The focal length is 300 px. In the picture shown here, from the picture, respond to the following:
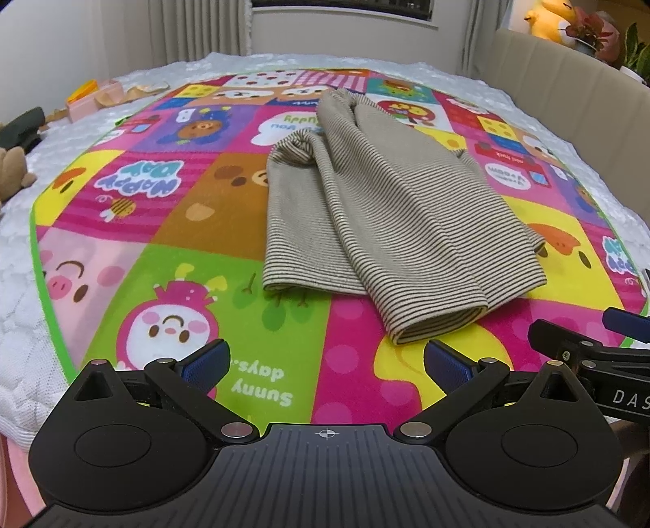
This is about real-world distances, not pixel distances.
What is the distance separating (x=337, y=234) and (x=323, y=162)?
9.5 cm

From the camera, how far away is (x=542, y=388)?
0.220ft

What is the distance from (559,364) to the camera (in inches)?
3.07

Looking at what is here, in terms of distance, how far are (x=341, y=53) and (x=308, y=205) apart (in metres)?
2.02

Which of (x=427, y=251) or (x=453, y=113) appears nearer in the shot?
(x=427, y=251)

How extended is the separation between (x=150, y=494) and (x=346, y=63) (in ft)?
3.94

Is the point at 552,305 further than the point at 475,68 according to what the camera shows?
No

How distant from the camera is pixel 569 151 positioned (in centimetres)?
60.8

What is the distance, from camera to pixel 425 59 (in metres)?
1.71

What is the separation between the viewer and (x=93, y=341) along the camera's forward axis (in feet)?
0.63

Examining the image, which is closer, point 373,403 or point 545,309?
point 373,403

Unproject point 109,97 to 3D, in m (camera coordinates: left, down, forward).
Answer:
(0.680, -0.535, 0.650)

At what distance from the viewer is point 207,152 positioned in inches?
15.81

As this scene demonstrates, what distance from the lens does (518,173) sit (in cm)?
43.5

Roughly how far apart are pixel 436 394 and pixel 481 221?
163 mm

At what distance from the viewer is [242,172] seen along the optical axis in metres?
0.36

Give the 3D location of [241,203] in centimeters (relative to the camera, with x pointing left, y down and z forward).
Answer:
(9.4, -7.2, 31.7)

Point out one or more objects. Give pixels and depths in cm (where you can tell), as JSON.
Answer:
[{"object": "white quilted bed", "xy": [24, 292]}, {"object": "colourful cartoon play mat", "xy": [170, 284], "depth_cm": 24.0}]
